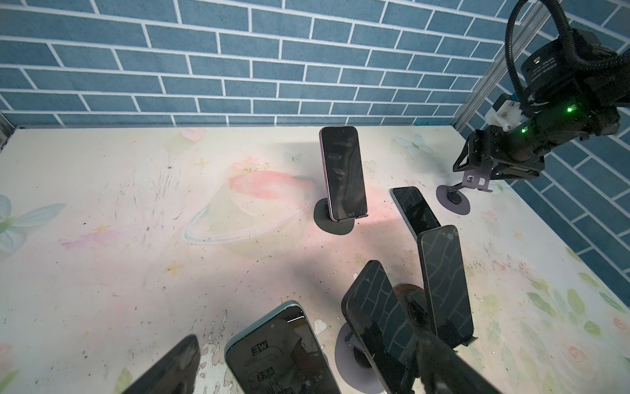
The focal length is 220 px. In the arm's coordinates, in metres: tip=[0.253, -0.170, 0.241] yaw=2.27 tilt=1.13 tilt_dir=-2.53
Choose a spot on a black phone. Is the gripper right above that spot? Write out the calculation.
Black phone: at (438, 241)
Where the gripper would land: (277, 371)
Error right in the image ≈ 0.201 m
Error up in the image ≈ 0.132 m
Image right, in the arm's axes = (cos(yaw), sin(yaw)) = (cos(2.27), sin(2.27)) = (-0.644, 0.765)
Image up, in the arm's axes = (-sin(yaw), cos(yaw)) = (-0.765, -0.644)
Move = error right × image right + error up × image up = 0.201 × (-0.644, 0.765) + 0.132 × (-0.765, -0.644) = (-0.230, 0.069) m
New position = tip + move = (0.253, -0.170) + (-0.230, 0.069) = (0.023, -0.101) m
Distance to move = √((-0.230)² + 0.069²) = 0.240 m
Lined up (within 0.02 m)? 0.240 ≥ 0.02, so no
